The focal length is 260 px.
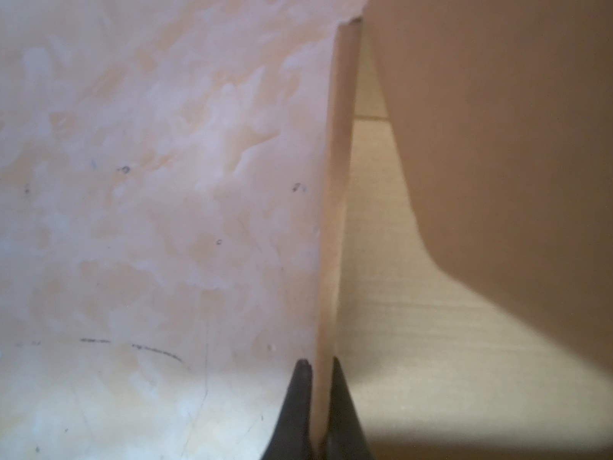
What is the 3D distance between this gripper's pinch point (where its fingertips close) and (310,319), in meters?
0.024

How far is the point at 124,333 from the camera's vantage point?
0.396 ft

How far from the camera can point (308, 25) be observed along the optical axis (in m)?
0.111

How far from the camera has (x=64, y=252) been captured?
0.122 meters

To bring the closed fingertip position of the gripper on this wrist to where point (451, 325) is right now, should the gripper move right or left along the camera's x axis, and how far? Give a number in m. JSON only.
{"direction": "right", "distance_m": 0.055}

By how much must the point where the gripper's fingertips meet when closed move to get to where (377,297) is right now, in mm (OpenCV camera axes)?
(25, -25, 6)

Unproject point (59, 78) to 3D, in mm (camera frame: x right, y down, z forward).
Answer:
(-110, -64, 120)

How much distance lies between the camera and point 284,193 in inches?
4.49

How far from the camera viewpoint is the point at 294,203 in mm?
114

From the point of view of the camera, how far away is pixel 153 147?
0.118m

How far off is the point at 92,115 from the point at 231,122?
6.3 cm

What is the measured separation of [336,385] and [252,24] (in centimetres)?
13.6

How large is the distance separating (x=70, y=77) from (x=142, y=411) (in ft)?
0.473

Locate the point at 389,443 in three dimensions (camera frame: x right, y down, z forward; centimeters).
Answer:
(3.5, 8.3, 10.7)

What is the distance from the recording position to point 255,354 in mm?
117

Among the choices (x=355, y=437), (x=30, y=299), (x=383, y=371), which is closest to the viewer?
(x=355, y=437)

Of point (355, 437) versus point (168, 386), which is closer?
point (355, 437)

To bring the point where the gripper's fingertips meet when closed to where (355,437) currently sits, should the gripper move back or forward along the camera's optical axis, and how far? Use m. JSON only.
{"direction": "back", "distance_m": 0.034}

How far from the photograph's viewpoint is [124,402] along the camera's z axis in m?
0.121

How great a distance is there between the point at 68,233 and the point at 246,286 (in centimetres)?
8.4

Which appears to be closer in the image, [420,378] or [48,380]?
[420,378]

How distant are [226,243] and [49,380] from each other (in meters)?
0.101

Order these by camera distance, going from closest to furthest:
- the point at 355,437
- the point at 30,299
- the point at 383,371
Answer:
1. the point at 355,437
2. the point at 383,371
3. the point at 30,299

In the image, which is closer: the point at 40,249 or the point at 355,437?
the point at 355,437

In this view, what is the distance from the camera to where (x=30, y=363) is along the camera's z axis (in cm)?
12.4

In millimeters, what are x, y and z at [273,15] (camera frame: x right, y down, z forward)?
(-14, -87, 112)

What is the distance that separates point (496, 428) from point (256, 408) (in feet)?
0.336
